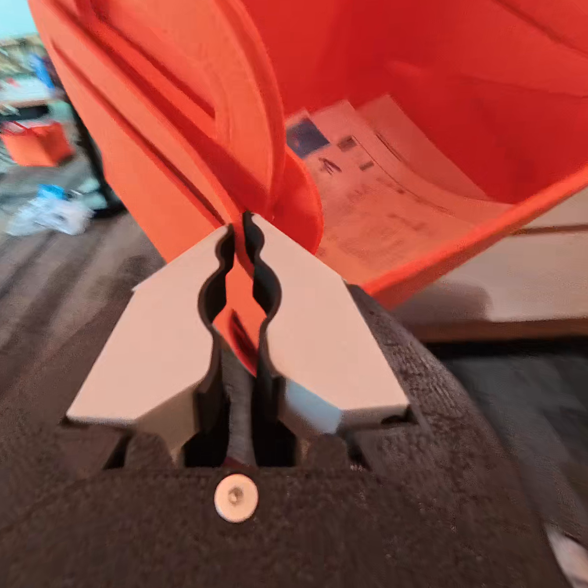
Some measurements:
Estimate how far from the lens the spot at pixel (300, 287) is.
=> The depth is 0.096 m.
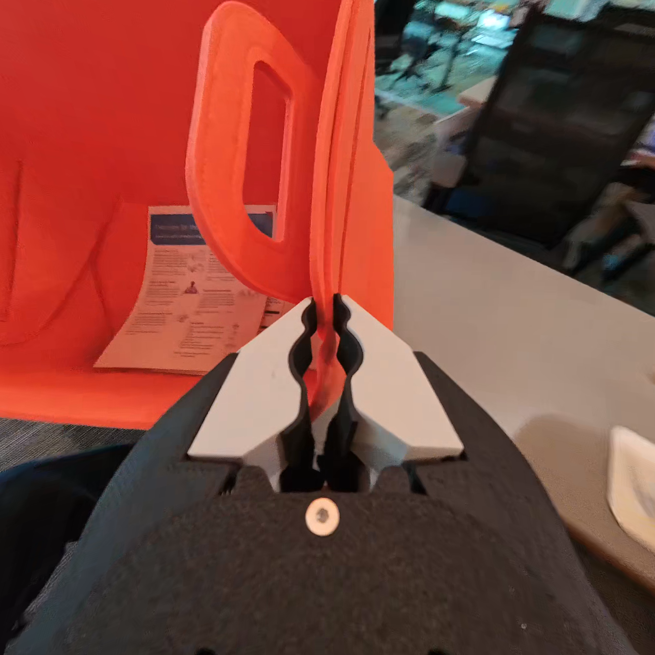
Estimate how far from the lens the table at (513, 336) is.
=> The depth is 0.572 m.
